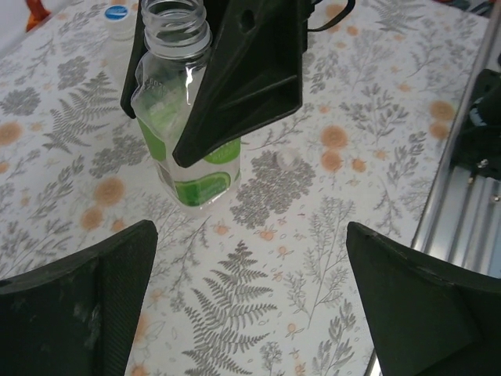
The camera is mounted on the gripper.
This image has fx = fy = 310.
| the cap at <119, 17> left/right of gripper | Left |
